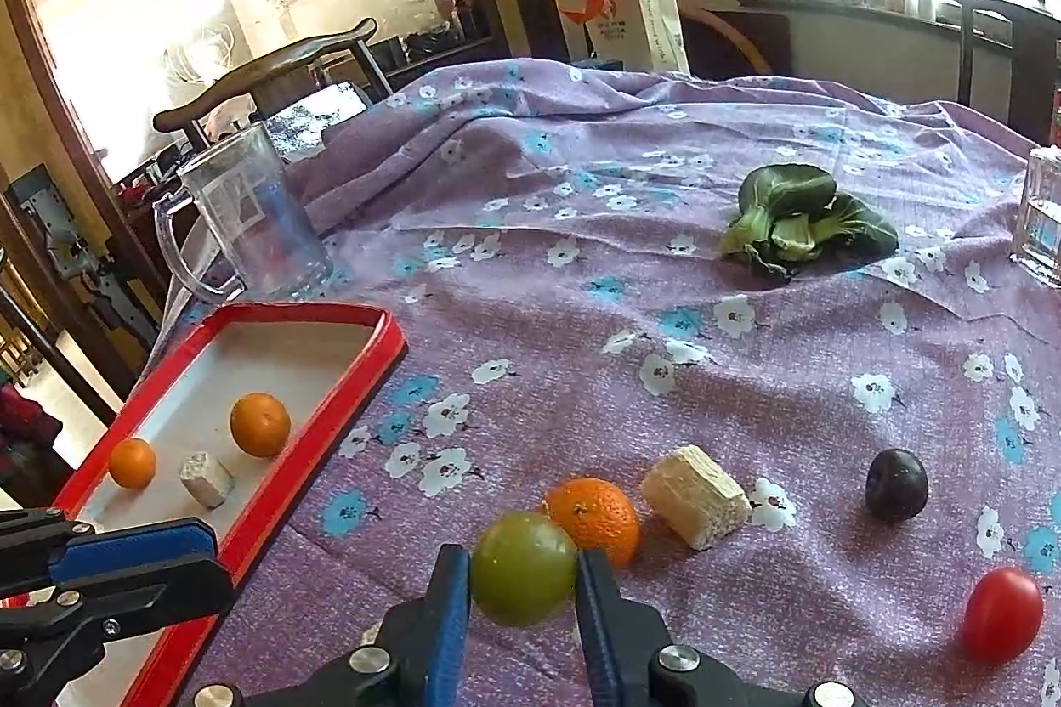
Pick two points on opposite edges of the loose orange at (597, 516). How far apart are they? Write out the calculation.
True span ≈ 3.6 cm
Opposite edges: (564, 481), (634, 557)
Span in pixels = √((634 - 564)² + (557 - 481)²) = 103 px
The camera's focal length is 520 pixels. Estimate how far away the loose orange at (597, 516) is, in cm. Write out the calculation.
Distance = focal length · true span / span in pixels = 520 · 3.6 / 103 = 18.2 cm
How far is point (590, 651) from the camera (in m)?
0.09
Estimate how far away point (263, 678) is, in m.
0.18
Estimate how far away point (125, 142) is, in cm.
94.0
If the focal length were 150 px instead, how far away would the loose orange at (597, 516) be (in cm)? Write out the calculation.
Distance = focal length · true span / span in pixels = 150 · 3.6 / 103 = 5.2 cm
